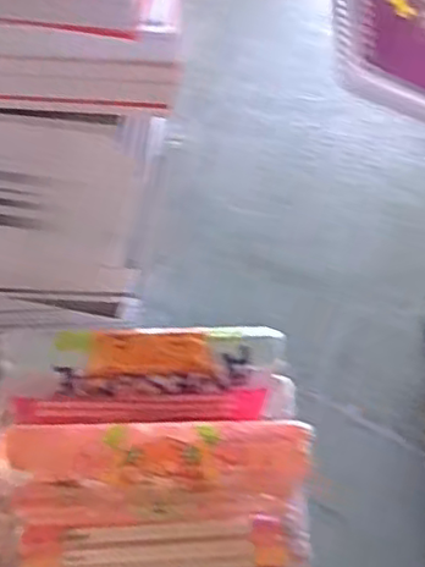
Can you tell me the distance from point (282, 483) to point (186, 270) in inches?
8.72

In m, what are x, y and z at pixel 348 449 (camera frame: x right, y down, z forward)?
(0.090, 0.108, 0.509)

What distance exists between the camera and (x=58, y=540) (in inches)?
17.05

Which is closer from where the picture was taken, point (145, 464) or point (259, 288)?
point (145, 464)

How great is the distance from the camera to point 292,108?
2.323 ft

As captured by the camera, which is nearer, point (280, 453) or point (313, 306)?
point (280, 453)

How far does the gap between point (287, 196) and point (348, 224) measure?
0.06 metres

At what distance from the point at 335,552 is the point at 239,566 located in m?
0.07

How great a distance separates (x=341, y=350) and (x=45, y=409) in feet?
0.73

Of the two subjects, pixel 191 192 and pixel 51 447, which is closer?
pixel 51 447

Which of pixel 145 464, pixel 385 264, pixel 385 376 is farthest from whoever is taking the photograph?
pixel 385 264

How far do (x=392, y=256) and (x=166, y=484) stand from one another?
30.5cm

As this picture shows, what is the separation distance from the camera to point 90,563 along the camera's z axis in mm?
436

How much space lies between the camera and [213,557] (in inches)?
17.36

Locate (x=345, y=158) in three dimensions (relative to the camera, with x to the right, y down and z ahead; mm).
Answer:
(122, -116, 673)

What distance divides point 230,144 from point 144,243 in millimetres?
153

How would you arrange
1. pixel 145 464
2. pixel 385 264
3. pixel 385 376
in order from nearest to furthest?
pixel 145 464, pixel 385 376, pixel 385 264

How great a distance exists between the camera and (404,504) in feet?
1.59

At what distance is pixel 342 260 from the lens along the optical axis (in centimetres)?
59.5

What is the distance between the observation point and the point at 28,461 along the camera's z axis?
1.201 feet

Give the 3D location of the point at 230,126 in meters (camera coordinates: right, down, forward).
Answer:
(0.016, -0.146, 0.675)

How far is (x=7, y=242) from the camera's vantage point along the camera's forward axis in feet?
1.70

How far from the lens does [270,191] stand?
0.64 meters
